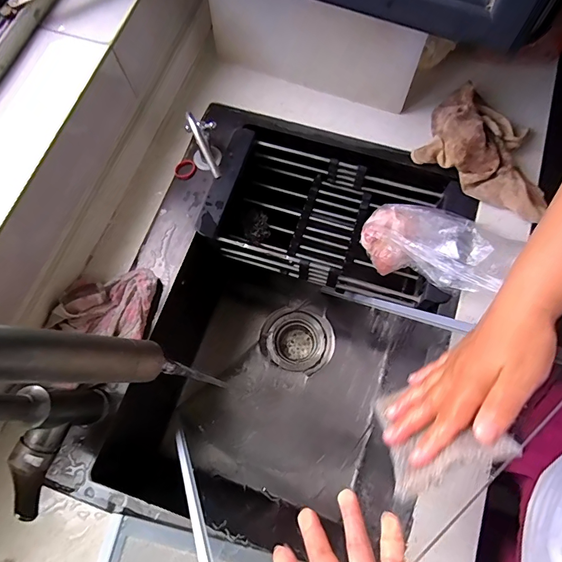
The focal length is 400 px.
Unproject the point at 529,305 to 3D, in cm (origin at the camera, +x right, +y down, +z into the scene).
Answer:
(18.7, 1.8, 29.8)

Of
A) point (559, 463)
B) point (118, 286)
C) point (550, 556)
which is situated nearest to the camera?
point (550, 556)

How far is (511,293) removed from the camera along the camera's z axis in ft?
1.000

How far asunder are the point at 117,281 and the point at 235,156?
0.260 metres

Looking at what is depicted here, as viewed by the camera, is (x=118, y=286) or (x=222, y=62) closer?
(x=118, y=286)

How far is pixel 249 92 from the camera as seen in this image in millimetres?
658

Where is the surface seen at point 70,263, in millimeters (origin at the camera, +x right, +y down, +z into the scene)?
(-281, -23, 530)

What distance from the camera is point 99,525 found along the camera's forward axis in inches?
17.77

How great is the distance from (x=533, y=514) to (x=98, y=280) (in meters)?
0.571

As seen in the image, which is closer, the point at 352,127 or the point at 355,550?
the point at 355,550

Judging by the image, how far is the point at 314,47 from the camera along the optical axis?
59.8 cm

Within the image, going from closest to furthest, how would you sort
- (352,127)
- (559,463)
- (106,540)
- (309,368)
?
(559,463) → (106,540) → (352,127) → (309,368)

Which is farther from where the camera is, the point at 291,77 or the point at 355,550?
the point at 291,77

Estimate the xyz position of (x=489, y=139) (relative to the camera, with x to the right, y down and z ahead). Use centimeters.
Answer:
(28.9, -19.6, 55.1)

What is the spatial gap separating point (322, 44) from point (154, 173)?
1.032ft

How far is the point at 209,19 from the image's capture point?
0.616 m

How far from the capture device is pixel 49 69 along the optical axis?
1.703 feet

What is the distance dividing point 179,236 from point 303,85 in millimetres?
326

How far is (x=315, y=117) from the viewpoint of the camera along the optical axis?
2.081 feet

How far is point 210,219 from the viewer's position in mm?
584

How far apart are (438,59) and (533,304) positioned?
48.7cm

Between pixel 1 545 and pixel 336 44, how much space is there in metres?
0.765

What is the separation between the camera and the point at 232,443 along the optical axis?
710 millimetres
